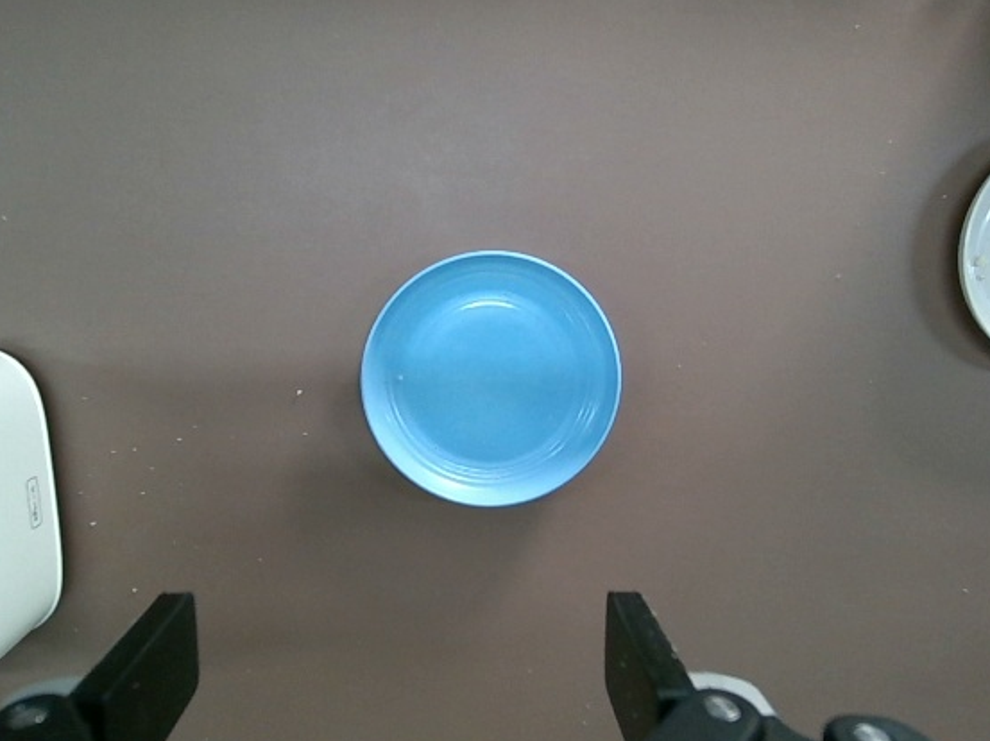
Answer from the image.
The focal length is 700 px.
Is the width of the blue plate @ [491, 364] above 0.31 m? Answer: No
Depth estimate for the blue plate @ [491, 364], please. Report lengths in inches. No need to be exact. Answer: 21
